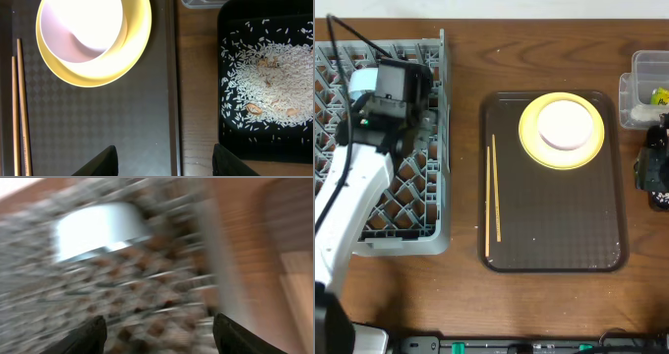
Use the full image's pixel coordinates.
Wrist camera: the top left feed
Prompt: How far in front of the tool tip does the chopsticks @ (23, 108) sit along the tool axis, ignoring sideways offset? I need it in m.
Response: 0.186 metres

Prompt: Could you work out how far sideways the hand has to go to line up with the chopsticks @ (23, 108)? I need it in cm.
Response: Left: 23.6 centimetres

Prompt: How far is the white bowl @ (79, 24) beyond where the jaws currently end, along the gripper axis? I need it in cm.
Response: 22.4 centimetres

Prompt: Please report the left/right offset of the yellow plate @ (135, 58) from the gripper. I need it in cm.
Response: Left: 3.9 centimetres

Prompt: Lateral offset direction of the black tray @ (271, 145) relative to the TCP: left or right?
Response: Right

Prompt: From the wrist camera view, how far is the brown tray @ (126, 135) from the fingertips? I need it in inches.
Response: 7.0 inches

